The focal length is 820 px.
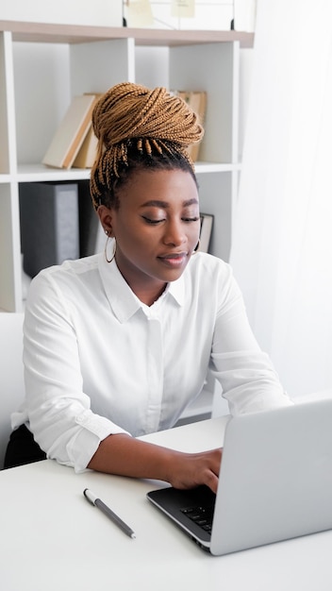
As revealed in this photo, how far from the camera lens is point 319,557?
1.06 m

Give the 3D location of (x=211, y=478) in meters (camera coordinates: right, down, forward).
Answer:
(0.07, 0.27, 1.21)

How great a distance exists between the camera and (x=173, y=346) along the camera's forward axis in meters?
1.70

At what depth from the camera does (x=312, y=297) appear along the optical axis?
230cm

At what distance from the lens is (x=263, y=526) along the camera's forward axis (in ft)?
3.49

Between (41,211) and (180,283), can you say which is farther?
(41,211)

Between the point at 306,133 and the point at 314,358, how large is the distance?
2.07 ft

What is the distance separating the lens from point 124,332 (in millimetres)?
1637

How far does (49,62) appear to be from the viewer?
9.02 feet

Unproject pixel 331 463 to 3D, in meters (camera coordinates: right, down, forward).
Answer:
(0.22, 0.22, 1.07)

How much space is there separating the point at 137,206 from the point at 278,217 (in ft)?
3.26

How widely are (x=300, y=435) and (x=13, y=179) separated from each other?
4.96 feet

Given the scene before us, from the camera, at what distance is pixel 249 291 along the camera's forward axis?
2543mm

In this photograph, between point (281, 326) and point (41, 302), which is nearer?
point (41, 302)

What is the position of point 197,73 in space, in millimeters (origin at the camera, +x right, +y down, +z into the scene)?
(106, -745, 2758)

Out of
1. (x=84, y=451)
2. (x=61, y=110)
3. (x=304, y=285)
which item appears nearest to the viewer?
(x=84, y=451)

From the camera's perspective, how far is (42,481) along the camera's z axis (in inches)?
50.9

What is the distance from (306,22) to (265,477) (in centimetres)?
162

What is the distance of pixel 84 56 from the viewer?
2664 millimetres

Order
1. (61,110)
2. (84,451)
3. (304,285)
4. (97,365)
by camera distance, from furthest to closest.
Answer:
(61,110) → (304,285) → (97,365) → (84,451)

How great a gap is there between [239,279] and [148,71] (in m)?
0.88

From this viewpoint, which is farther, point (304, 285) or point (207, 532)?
point (304, 285)

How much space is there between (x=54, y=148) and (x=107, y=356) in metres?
1.15
